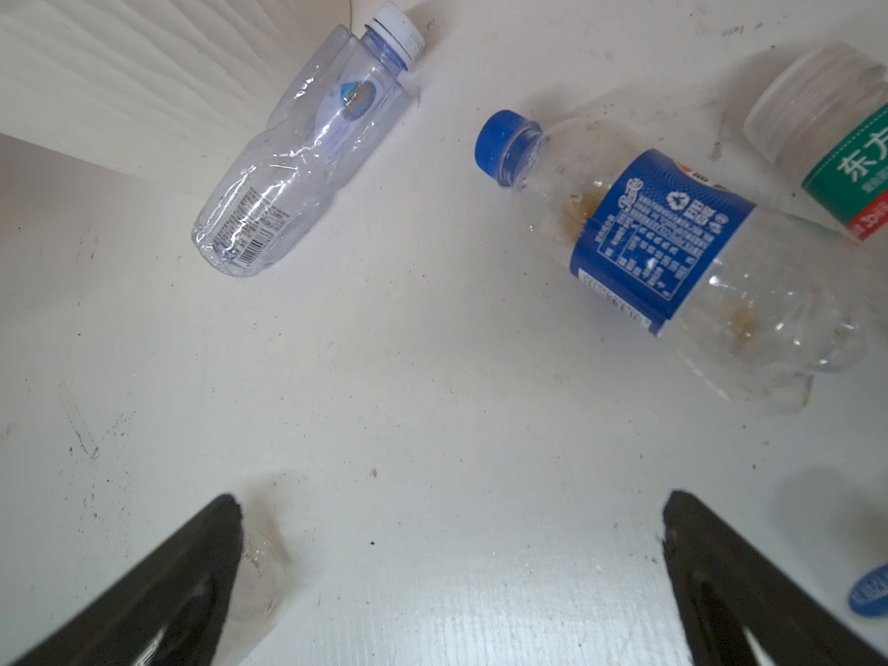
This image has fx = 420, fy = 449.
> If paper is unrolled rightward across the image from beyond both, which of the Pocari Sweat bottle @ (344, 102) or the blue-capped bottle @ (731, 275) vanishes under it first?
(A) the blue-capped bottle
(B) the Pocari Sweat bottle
B
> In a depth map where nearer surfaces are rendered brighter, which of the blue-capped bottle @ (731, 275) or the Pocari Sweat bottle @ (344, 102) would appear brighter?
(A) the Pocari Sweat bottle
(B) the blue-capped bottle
B
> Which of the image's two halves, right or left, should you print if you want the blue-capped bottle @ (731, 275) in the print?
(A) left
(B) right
B
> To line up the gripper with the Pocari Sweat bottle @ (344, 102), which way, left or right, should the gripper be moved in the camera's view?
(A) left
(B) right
A
